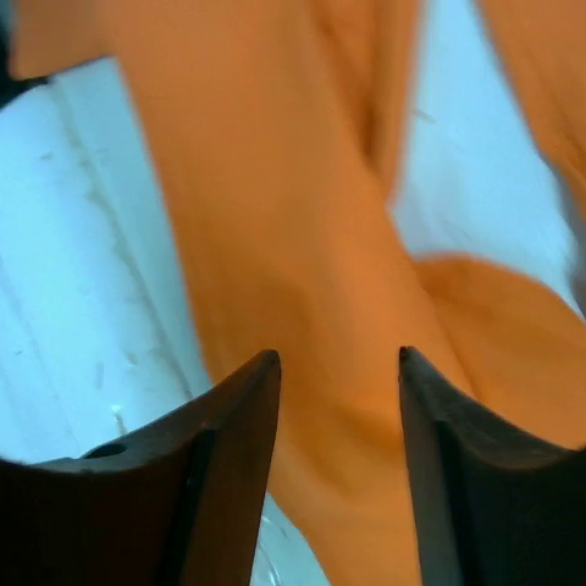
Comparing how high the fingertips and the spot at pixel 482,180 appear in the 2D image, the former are lower.
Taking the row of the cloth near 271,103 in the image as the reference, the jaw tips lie below it.
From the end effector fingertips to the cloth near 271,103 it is 19.4 centimeters.
